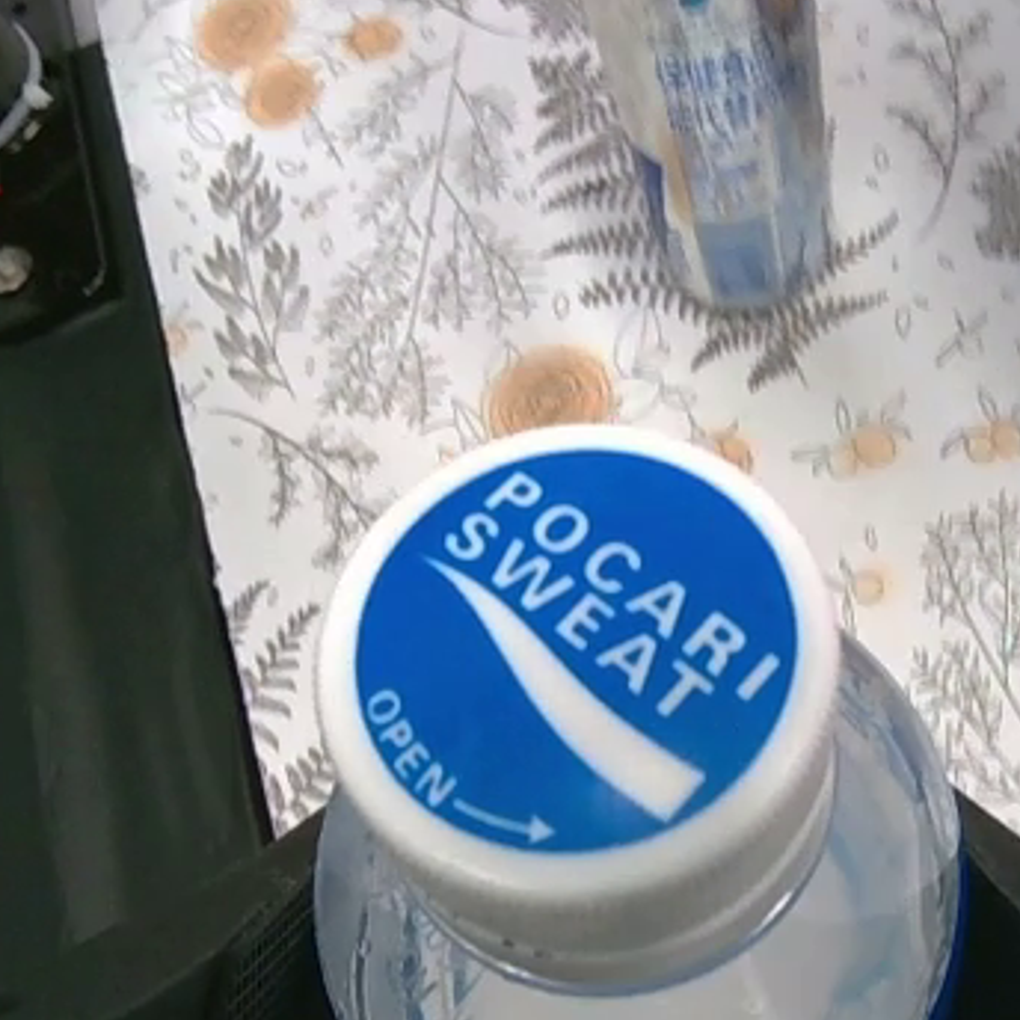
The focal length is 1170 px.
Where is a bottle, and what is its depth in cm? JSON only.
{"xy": [644, 879], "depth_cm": 5.9}
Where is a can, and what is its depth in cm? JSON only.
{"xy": [704, 19], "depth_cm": 24.6}
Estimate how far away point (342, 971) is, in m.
0.098
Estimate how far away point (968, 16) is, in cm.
37.2
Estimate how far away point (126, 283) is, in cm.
40.3
